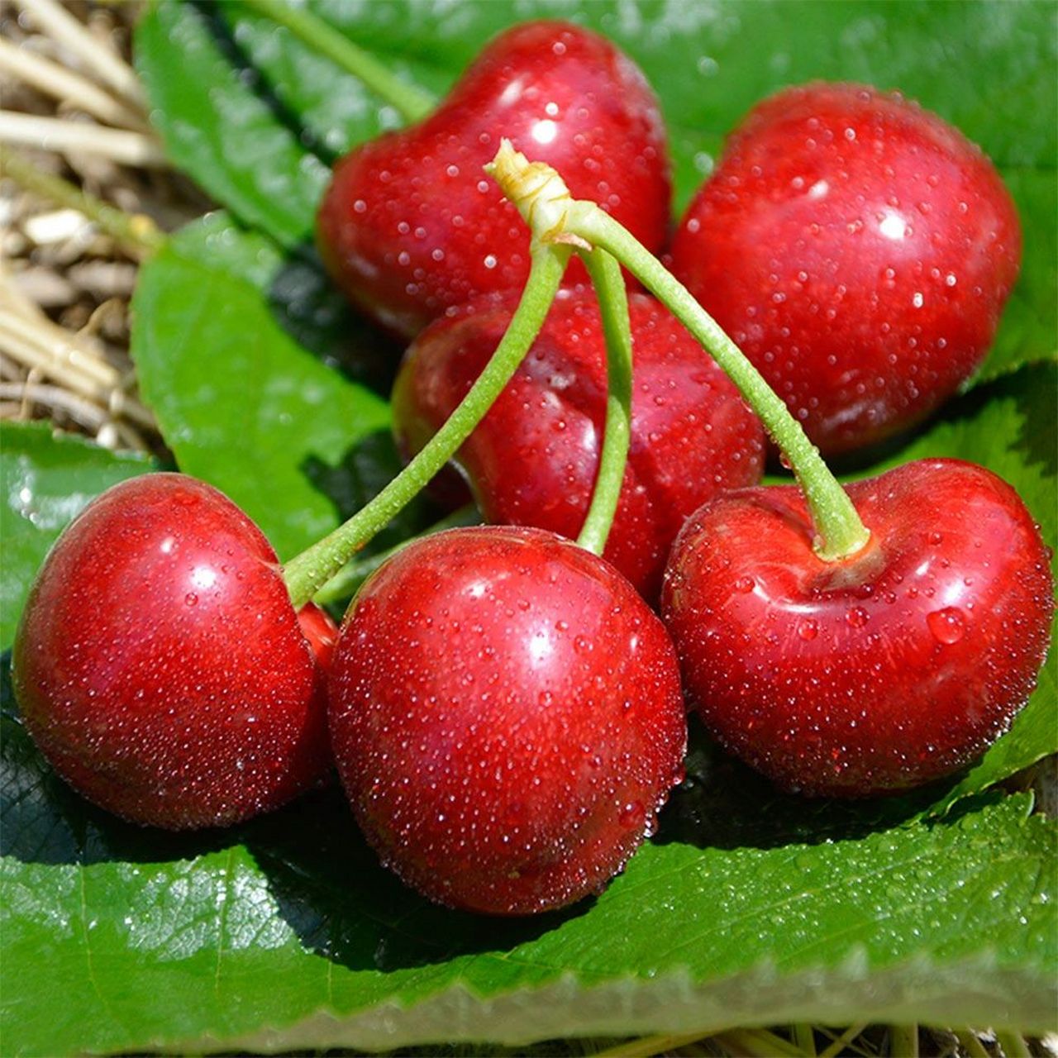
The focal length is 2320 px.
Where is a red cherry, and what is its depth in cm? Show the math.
Pixel: (503, 720)
Edges: (469, 529), (542, 910)
Size in pixels = √((542 − 469)² + (910 − 529)²) = 388 px
Real size ≈ 2.5 cm
Distance from the camera = focal length × real size ÷ size in pixels = 2320 × 2.5 ÷ 388 = 14.9 cm
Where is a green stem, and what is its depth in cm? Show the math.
Pixel: (442, 440)
Edges: (297, 608), (569, 253)
Size in pixels = √((569 − 297)² + (608 − 253)²) = 447 px
Real size ≈ 3.0 cm
Distance from the camera = focal length × real size ÷ size in pixels = 2320 × 3.0 ÷ 447 = 15.6 cm
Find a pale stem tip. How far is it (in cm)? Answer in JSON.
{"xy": [531, 189], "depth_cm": 15.6}
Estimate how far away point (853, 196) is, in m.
0.169
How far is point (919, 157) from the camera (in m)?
0.171
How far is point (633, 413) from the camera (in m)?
0.163
